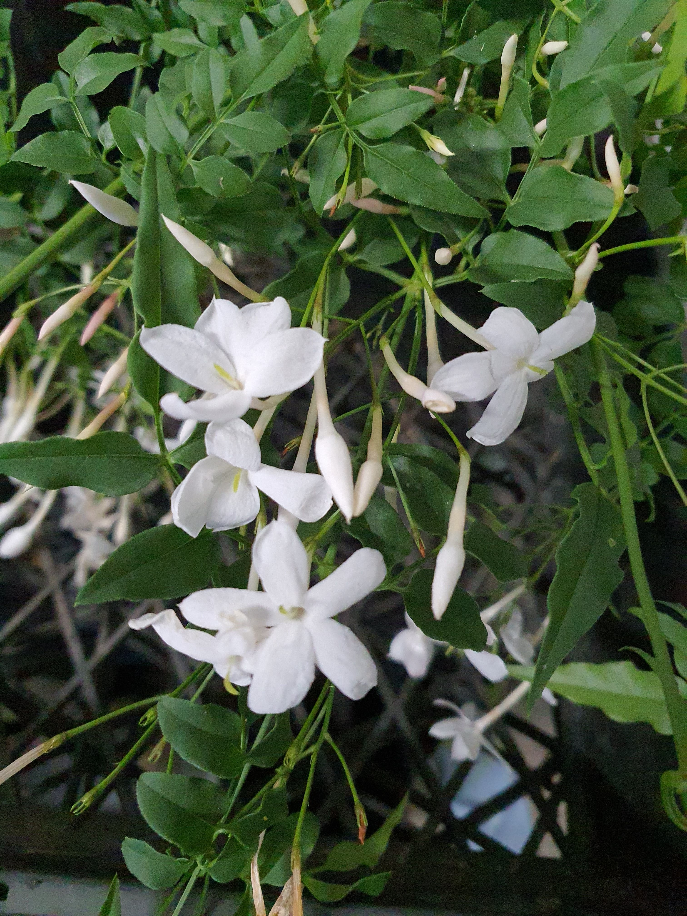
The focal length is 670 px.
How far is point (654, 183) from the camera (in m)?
0.12
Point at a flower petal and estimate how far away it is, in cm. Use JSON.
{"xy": [229, 608], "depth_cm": 9.8}
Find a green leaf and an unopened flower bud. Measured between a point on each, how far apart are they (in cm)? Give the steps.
Green leaf: pixel (581, 580), depth: about 10.4 cm
Unopened flower bud: pixel (108, 204), depth: about 12.1 cm
Gap in the image plane: about 10.2 cm
Depth gap = 12.1 - 10.4 = 1.7 cm
Straight-line distance = sqrt(gap in the image plane^2 + depth gap^2) = sqrt(10.2^2 + 1.7^2) = 10.3 cm
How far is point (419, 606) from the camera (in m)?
0.11
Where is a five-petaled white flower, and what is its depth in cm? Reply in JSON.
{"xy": [234, 356], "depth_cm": 9.7}
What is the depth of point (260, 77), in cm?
10.6
